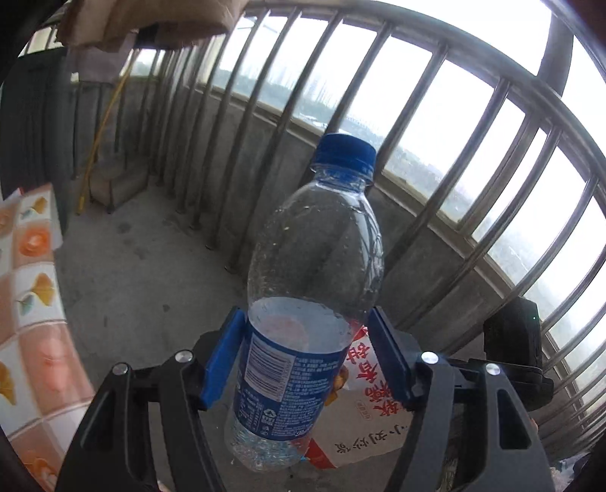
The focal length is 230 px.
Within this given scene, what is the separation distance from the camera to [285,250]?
93 mm

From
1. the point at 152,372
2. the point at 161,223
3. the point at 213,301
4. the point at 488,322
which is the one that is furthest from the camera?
the point at 161,223

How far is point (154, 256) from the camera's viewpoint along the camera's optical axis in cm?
76.1

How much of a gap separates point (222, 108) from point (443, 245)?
824mm

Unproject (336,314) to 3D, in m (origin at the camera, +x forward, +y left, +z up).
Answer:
(0.091, -0.013, -0.024)

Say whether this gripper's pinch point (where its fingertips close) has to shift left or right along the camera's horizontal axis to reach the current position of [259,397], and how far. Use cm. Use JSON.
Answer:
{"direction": "left", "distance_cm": 2.1}

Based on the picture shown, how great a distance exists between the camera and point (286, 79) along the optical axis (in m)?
0.514

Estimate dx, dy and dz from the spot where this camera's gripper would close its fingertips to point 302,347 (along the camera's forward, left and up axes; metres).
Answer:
(-0.041, 0.000, -0.003)

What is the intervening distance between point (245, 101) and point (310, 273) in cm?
77.1

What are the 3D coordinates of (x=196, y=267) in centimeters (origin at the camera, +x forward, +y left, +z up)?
(81.8, 40.7, -5.1)

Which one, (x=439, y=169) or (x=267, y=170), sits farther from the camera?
(x=267, y=170)

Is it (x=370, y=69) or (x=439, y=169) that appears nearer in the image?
(x=370, y=69)

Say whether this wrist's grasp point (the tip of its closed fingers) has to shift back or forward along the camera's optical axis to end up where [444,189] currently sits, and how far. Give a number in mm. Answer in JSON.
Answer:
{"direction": "forward", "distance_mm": 270}

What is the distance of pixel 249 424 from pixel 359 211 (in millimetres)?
124

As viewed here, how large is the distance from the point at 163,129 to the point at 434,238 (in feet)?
4.409

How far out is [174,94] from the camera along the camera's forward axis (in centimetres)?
84.3

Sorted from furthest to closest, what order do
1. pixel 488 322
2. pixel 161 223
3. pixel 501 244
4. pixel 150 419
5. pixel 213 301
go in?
pixel 161 223
pixel 213 301
pixel 501 244
pixel 150 419
pixel 488 322

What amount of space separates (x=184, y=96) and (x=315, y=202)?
1.160 metres

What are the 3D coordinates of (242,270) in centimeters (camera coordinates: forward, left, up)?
(89.5, 24.2, -6.5)

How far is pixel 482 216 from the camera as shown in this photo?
0.512 m

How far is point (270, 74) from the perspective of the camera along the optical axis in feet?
1.749

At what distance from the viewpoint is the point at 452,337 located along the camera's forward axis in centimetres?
58.8

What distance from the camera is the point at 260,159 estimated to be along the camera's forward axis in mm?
707

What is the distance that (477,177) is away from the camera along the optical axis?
0.483 meters

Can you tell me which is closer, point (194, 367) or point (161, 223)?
point (194, 367)

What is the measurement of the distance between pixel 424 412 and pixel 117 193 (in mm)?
1195

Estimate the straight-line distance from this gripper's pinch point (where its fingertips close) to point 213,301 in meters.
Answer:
0.701
